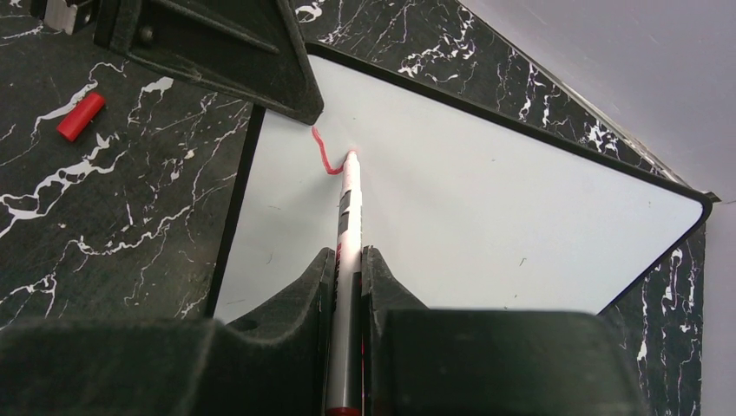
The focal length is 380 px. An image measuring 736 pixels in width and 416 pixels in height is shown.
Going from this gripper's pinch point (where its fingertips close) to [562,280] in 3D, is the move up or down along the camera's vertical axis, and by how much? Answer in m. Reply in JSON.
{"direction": "down", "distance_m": 0.033}

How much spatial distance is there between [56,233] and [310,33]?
294 millimetres

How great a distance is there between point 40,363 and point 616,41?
63.8 centimetres

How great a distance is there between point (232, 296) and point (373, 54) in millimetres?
311

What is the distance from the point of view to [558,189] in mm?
226

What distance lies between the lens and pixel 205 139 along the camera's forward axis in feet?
1.057

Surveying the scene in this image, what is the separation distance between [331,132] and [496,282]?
6.55 inches

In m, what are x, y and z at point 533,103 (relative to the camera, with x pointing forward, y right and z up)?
(0.515, 0.227, 0.149)

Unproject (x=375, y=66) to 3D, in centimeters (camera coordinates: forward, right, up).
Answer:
(17.0, 0.3, 6.6)

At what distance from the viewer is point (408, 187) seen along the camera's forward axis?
0.701ft

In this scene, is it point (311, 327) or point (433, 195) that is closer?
point (311, 327)

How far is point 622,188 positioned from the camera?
230 mm

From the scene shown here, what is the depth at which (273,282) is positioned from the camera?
0.246 meters

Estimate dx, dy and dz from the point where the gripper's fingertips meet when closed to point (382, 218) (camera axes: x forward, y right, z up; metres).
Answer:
(0.076, 0.016, 0.013)

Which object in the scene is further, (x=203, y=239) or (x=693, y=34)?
(x=693, y=34)

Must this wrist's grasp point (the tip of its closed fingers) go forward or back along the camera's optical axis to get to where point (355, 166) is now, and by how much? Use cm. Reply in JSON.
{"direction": "forward", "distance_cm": 3.4}

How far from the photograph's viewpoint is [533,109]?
51.1 centimetres

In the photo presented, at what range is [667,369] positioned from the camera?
46.9 cm

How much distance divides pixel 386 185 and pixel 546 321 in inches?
7.09

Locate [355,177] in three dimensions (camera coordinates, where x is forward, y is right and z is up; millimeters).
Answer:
(177, -6, 16)

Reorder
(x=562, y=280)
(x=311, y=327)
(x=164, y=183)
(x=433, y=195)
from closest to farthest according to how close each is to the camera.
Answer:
(x=311, y=327)
(x=433, y=195)
(x=562, y=280)
(x=164, y=183)

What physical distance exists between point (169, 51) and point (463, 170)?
15.0cm

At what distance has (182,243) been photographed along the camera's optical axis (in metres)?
0.292

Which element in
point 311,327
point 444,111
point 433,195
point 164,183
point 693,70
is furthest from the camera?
point 693,70

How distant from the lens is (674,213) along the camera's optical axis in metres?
0.246

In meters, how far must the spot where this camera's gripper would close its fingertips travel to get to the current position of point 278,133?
0.075

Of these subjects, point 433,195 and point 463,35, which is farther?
point 463,35
